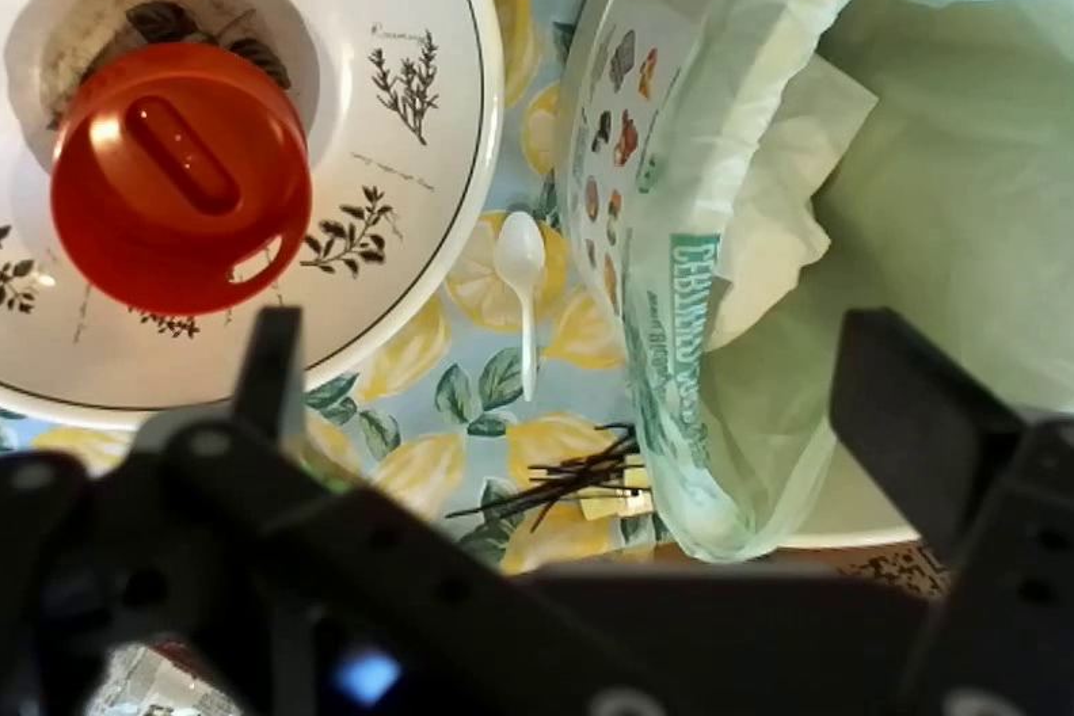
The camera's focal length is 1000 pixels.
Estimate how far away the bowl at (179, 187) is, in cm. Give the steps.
True span ~ 12.9 cm
Edge pixels: (181, 41), (181, 316)
Apparent span = 316 - 41 = 275 px
Depth = focal length * true span / apparent span = 1000 * 12.9 / 275 = 46.9 cm
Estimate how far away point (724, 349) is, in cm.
47.9
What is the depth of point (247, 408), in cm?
12.7
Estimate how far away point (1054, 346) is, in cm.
40.4
